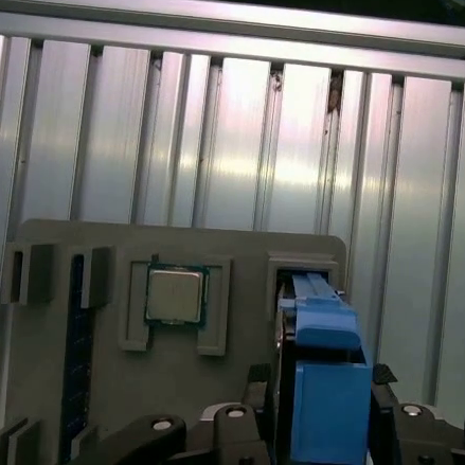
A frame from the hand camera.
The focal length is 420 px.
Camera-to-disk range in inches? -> 4.4
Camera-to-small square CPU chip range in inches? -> 9.9
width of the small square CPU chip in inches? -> 1.3
